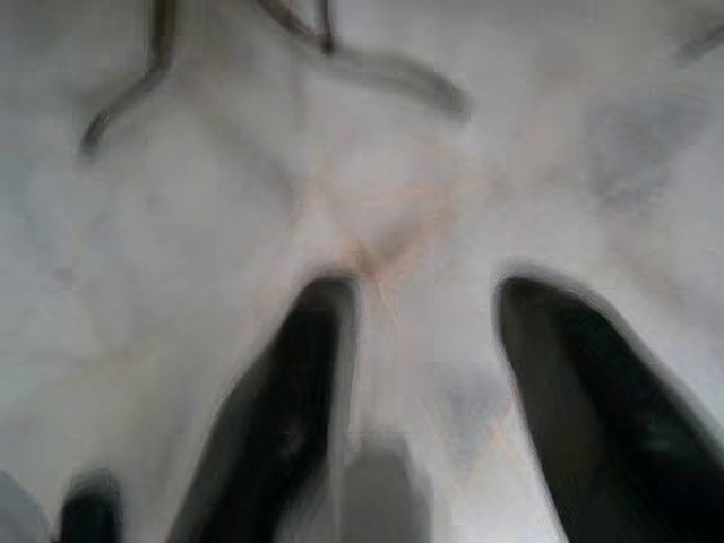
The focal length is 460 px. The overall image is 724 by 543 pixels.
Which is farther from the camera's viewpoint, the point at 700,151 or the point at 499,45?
the point at 499,45

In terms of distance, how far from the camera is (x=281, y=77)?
0.819 meters

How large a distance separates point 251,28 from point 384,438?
0.758 meters

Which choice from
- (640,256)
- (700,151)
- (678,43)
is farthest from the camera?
(678,43)

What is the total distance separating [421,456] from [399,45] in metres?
0.685

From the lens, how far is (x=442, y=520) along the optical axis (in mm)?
541

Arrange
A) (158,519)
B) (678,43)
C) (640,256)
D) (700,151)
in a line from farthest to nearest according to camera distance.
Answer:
(678,43), (700,151), (640,256), (158,519)

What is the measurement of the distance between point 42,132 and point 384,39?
639mm

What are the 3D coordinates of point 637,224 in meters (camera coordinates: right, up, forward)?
(0.401, 0.063, 0.663)

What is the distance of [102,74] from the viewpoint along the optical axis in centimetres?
83.9

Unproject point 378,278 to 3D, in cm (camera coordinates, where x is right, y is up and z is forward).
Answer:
(2.3, -1.6, 64.9)

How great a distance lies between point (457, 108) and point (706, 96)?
0.429m

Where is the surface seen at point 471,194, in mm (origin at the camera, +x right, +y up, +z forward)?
(166, 112, 695)

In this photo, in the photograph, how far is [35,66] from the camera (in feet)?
2.803

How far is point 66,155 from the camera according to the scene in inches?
31.60

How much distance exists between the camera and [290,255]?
0.682 m

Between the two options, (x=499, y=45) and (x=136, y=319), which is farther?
(x=499, y=45)

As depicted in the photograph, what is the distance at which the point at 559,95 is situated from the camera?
0.785 meters

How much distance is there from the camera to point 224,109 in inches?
31.87

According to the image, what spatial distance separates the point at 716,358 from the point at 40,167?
1081 millimetres

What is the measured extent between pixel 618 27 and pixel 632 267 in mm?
488

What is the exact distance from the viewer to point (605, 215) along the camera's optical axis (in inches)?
26.46
